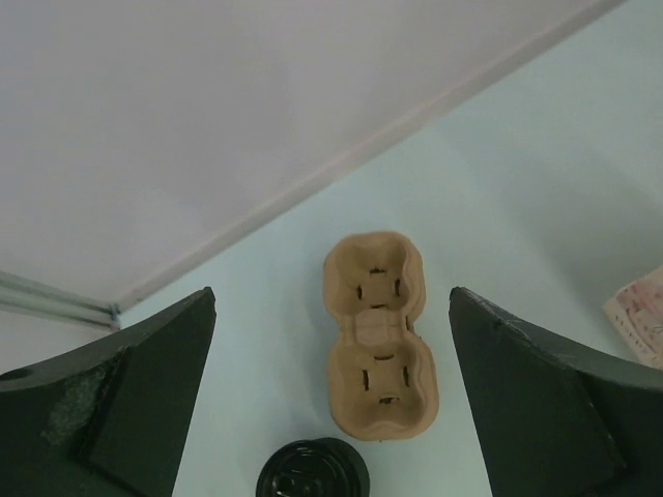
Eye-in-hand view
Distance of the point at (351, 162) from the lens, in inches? 23.1
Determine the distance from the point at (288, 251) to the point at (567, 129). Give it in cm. 39.2
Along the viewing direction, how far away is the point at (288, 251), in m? 0.560
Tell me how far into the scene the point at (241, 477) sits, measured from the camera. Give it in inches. 18.5
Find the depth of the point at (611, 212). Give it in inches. 18.0
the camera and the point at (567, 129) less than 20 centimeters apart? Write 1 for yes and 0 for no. 0
